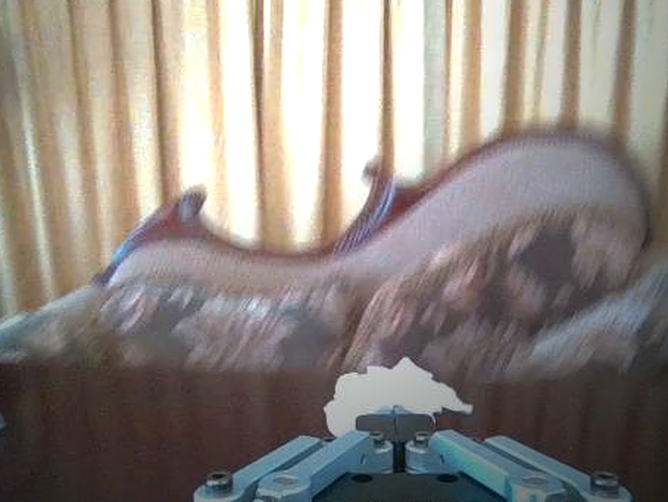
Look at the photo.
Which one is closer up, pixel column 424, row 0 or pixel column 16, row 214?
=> pixel column 424, row 0
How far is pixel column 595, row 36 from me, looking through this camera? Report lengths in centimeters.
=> about 209 cm
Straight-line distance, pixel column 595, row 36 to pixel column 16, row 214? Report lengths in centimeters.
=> about 238 cm
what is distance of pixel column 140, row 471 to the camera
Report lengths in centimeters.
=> about 41 cm
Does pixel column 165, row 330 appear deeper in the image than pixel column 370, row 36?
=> nope
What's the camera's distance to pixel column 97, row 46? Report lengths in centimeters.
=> about 230 cm
